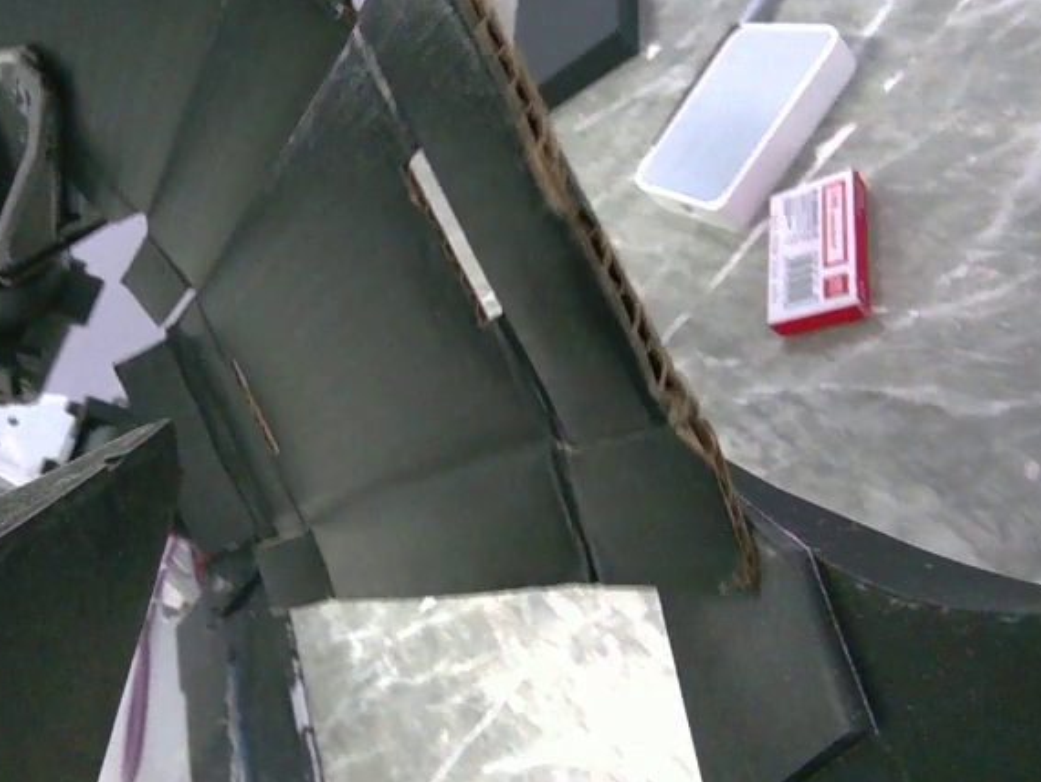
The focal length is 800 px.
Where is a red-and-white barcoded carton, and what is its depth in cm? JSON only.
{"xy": [820, 269], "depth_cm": 32.8}
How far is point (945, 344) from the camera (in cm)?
29.0
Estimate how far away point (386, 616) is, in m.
0.46
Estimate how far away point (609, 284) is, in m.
0.10
